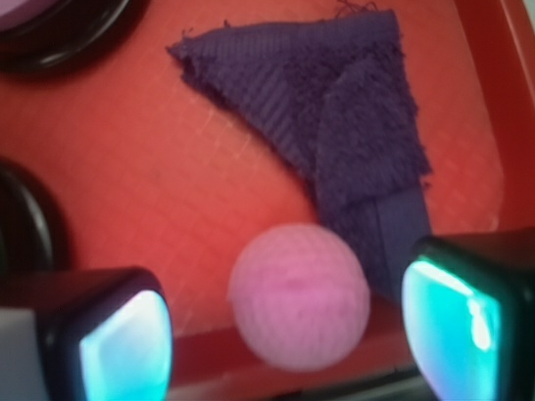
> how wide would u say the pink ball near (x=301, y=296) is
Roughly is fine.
Best guess: 4 centimeters.
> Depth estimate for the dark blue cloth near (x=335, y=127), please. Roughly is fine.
Somewhere near 10 centimeters.
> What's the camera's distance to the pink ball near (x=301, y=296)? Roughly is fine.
About 8 centimeters from the camera.
